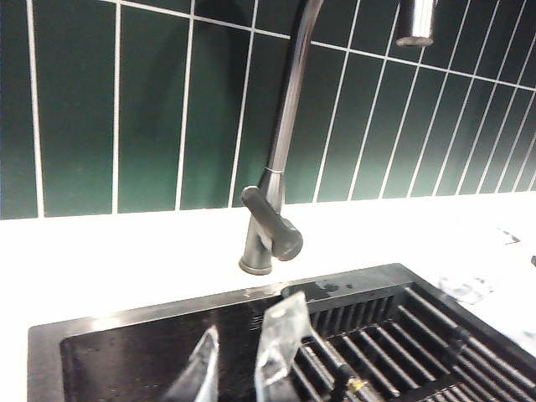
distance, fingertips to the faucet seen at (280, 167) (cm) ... 38
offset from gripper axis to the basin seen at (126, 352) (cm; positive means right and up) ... -14, -24
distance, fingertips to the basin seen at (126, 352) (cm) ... 34
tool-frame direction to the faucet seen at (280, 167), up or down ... down
